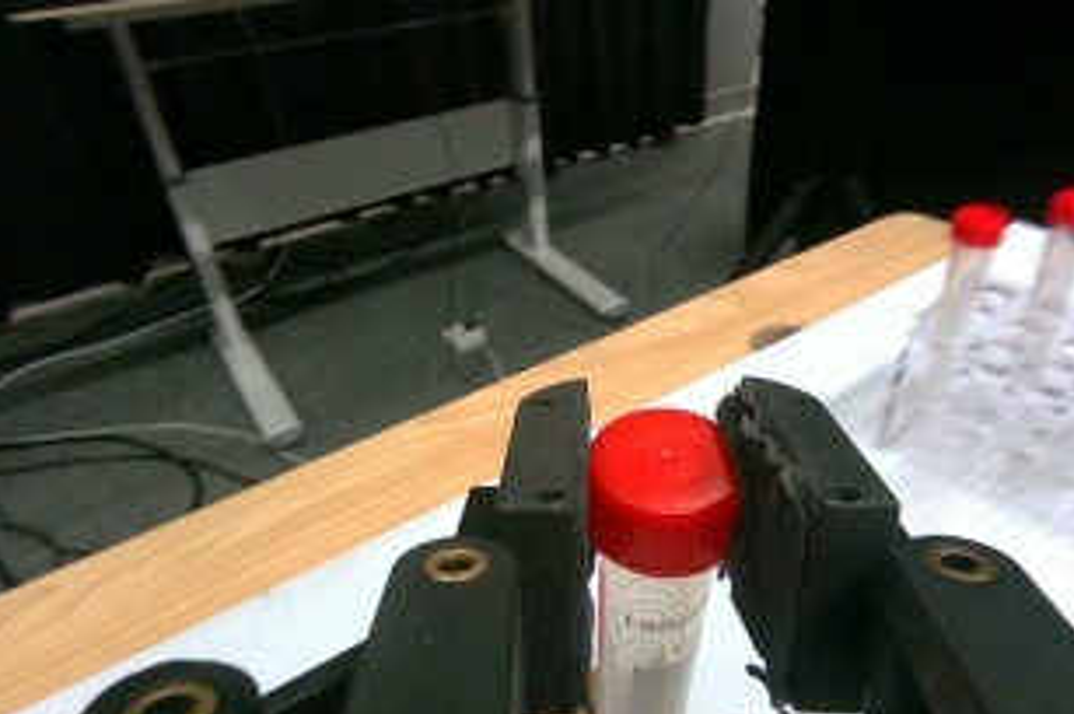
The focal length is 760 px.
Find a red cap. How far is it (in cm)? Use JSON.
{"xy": [666, 498], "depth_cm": 8.1}
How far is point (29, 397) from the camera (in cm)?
154.9
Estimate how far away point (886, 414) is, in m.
0.383
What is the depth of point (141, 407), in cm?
150.4
